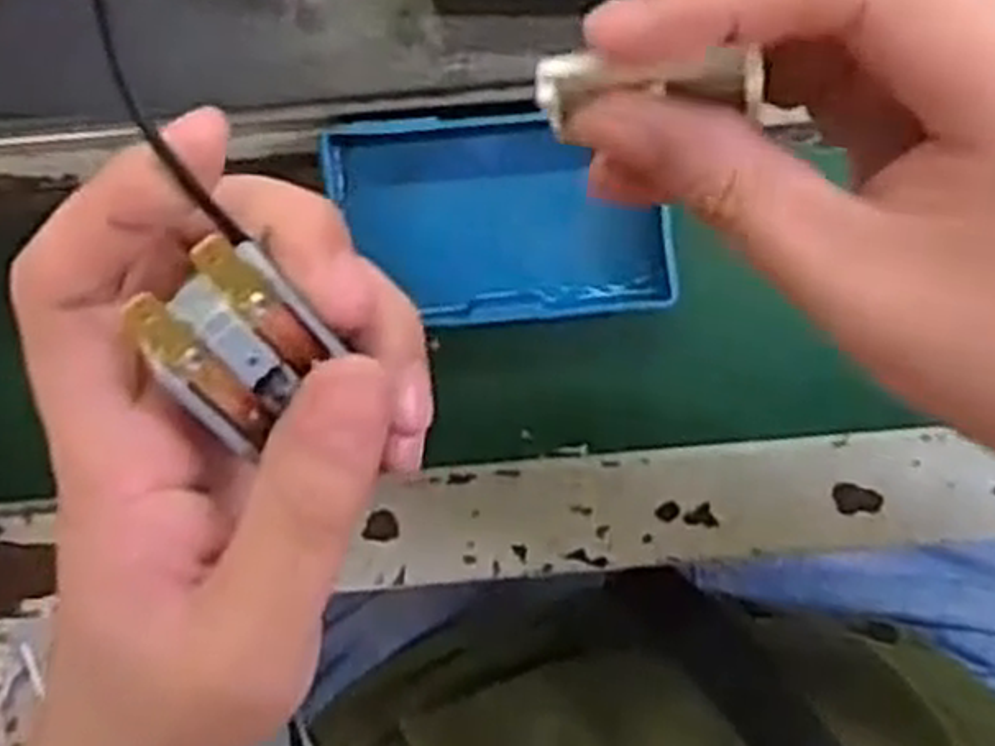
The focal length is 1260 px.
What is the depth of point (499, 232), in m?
0.422
